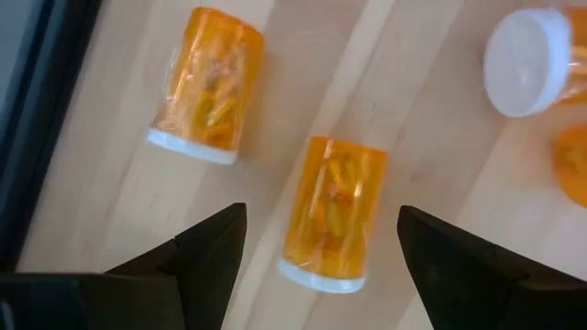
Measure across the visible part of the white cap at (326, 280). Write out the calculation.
Actual size ≈ 4.0 cm
Opposite edges: (279, 269), (360, 288)
Apparent size = sqrt((360 - 279)^2 + (288 - 269)^2) = 83 px
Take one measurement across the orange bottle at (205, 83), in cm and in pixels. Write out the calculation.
Actual size ≈ 3.9 cm
Opposite edges: (169, 72), (249, 96)
Apparent size = sqrt((249 - 169)^2 + (96 - 72)^2) = 84 px
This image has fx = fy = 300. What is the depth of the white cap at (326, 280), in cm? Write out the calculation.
Depth = focal length * actual size / apparent size = 300 * 4.0 / 83 = 14.5 cm
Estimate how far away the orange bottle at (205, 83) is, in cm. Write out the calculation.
Depth = focal length * actual size / apparent size = 300 * 3.9 / 84 = 13.9 cm
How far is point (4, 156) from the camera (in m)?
0.176
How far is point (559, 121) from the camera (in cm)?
15.5
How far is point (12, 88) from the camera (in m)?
0.169
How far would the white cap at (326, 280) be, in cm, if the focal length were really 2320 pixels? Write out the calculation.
Depth = focal length * actual size / apparent size = 2320 * 4.0 / 83 = 111.8 cm
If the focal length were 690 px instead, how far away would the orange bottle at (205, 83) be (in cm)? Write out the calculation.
Depth = focal length * actual size / apparent size = 690 * 3.9 / 84 = 32.0 cm
